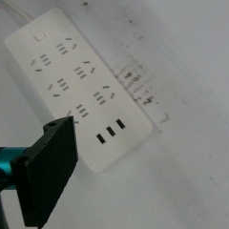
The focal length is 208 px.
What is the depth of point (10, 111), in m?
0.28
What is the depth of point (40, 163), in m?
0.07
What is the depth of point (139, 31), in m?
0.30
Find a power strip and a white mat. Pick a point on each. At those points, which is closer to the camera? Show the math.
Power strip: pixel (78, 86), depth ≈ 25.2 cm
White mat: pixel (220, 57), depth ≈ 29.0 cm
Depths: 25.2 < 29.0
Closer to the camera: power strip
